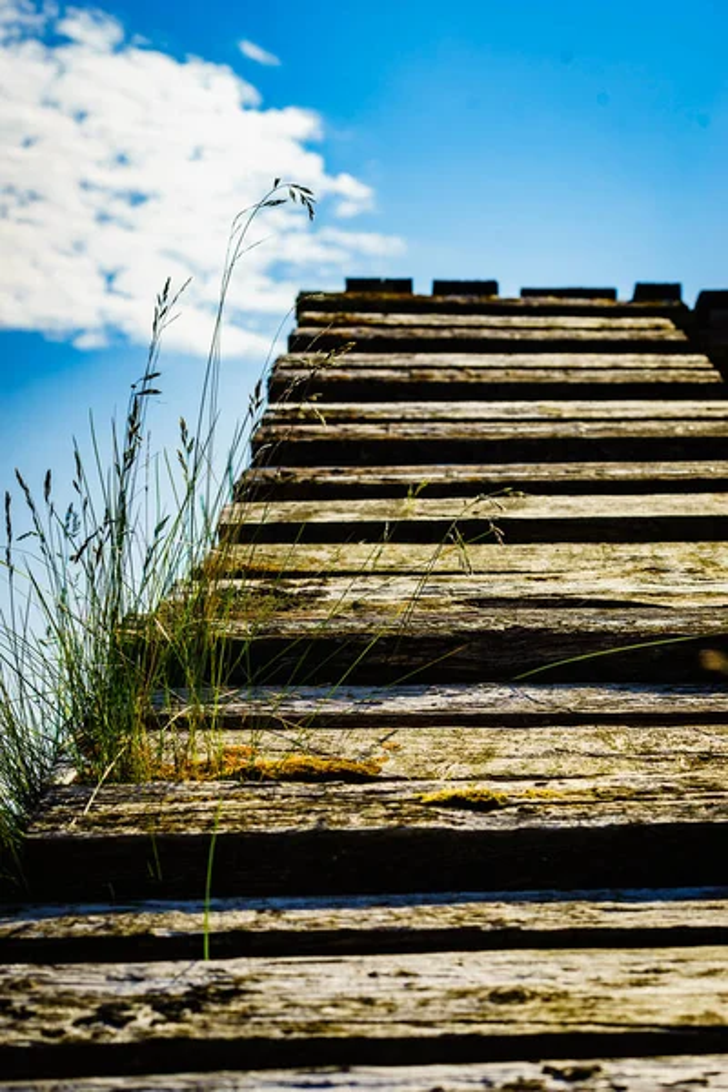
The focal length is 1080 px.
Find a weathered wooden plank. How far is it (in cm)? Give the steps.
Location: (494, 383)
Edges: (268, 386), (723, 383)
Size in pixels = √((723 - 268)² + (386 - 383)²) = 455 px
Physical size ≈ 118.0 cm
Distance = focal length × physical size / size in pixels = 1080 × 118.0 / 455 = 280.1 cm
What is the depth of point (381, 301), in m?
3.35
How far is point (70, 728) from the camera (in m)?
1.59
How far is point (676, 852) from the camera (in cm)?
143.2
